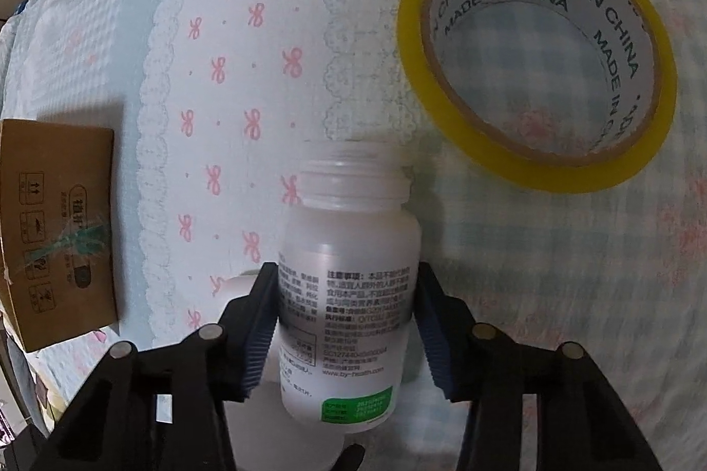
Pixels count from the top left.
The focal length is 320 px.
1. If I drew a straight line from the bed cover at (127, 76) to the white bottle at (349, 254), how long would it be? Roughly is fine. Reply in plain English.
Estimated: 22 centimeters.
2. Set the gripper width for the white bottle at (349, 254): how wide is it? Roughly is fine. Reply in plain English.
I'd put it at 4 centimeters.
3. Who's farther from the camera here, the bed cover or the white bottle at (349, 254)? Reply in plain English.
That would be the bed cover.
